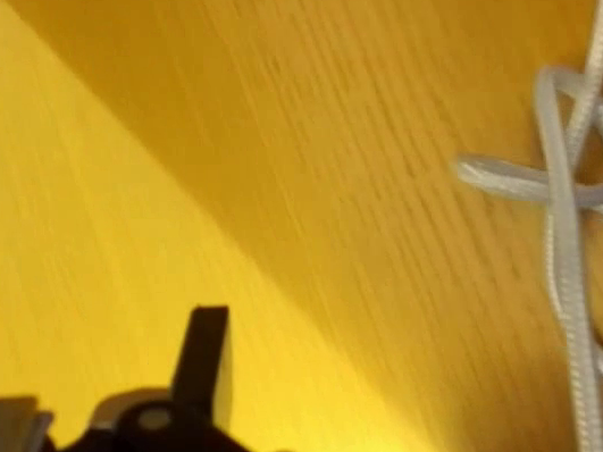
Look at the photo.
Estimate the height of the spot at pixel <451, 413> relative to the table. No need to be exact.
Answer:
Its height is 0 cm.
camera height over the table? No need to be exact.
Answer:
It's 26 cm up.
